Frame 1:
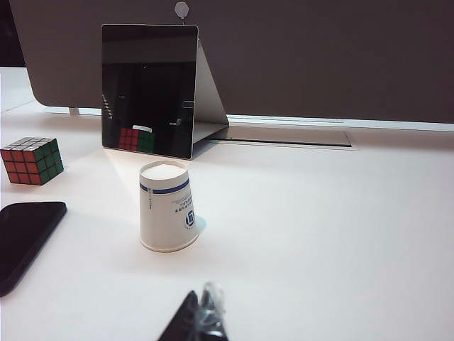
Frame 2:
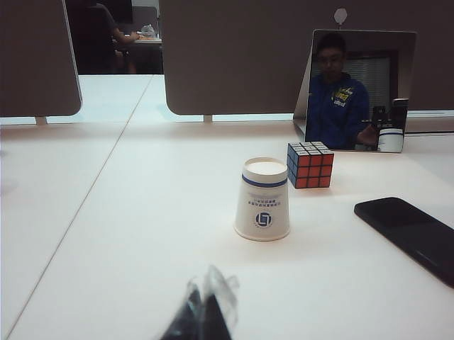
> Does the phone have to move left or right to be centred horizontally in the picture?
left
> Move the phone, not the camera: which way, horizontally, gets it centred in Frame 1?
right
